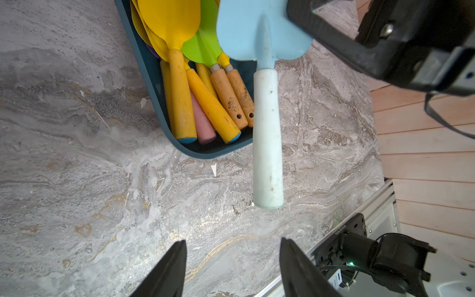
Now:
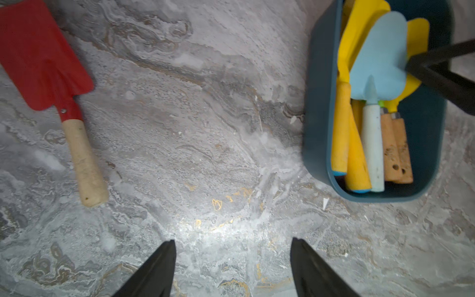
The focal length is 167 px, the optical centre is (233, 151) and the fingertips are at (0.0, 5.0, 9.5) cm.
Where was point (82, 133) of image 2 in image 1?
out of view
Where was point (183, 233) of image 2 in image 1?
[49, 286]
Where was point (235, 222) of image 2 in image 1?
[119, 237]
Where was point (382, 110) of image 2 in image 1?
[215, 67]
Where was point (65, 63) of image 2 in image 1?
out of view
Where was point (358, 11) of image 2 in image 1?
out of view
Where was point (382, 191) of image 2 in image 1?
[240, 135]
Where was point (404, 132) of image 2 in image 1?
[241, 80]
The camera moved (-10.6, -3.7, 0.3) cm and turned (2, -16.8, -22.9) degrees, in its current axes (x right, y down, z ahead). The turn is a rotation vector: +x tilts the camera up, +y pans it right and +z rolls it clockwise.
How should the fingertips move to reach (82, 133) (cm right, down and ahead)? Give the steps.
Match in image 1: out of view, so can't triangulate
Estimated depth ≈ 17.5 cm
Right of the camera = (x - centre x) * depth / focal length = (82 - 233) * 17.5 / 167 = -15.8 cm
Down from the camera = (y - centre y) * depth / focal length = (133 - 151) * 17.5 / 167 = -1.9 cm
From the fingertips = (right, down, depth) - fingertips = (-15.8, -1.9, 17.5) - (0.0, 5.0, 9.5) = (-15.8, -6.9, 8.0) cm
Would the fingertips close on that exact spot? no
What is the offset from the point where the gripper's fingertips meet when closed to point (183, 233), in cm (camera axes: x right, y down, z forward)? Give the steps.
Match in image 1: (49, 286)
Lens distortion: small
With the camera's turn undone = (49, 286) rotated by (-2, 16.8, 22.9) degrees = (103, 205)
Disparity in x = 103 - 183 = -80 px
Pixels from centre = 103 - 233 = -130 px
Depth = (focal length * move right - pixels from centre * move ahead) / disparity = (167 * (-10.6) - (-130) * 0.3) / (-80) = (-1770.2 - (-39)) / (-80) = -1731.2 / (-80) = 21.6 cm
Right of the camera ≈ -6.4 cm
Down from the camera ≈ 9.9 cm
From the fingertips = (right, down, depth) - fingertips = (-6.4, 9.9, 21.6) - (0.0, 5.0, 9.5) = (-6.4, 4.9, 12.1) cm
Would the fingertips close on that exact spot? no
